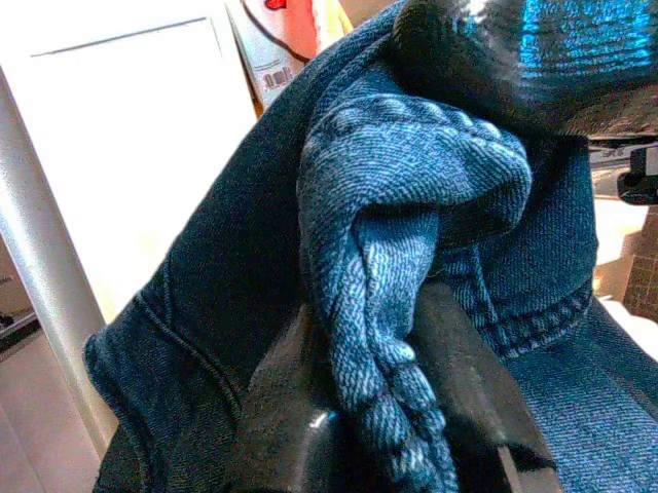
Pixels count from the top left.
[request] How far is the spot at pixel column 128, row 345 from me, looking through this camera? No need to be exact.
[reply] 5 inches.
[request] How far is the spot at pixel column 176, row 431 from me, looking through this camera? No need to be exact.
[reply] 5 inches.
[request] How far is the spot at pixel column 498, row 278 from me, looking through this camera? No need to be exact.
[reply] 4 inches.
[request] How far is the spot at pixel column 216, row 468 from me, looking through this camera? No need to be exact.
[reply] 4 inches.
[request] How far is the spot at pixel column 195, row 356 from me, looking through this camera? No need to be exact.
[reply] 5 inches.
